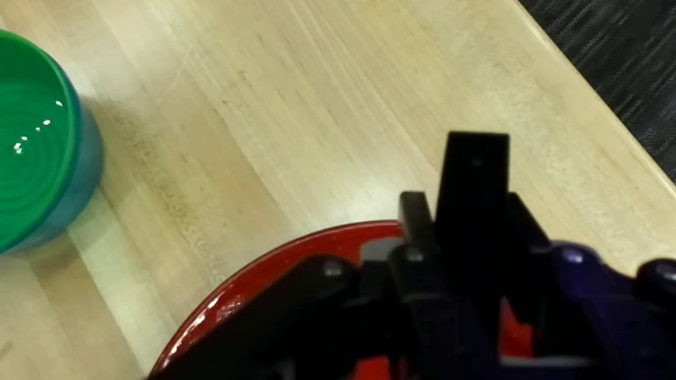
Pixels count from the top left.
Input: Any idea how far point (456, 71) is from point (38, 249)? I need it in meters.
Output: 0.26 m
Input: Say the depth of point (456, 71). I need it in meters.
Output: 0.31 m
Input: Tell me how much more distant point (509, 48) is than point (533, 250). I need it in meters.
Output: 0.18 m
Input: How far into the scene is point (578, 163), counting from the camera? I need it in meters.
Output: 0.30 m
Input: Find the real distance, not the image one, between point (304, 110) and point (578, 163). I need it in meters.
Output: 0.16 m
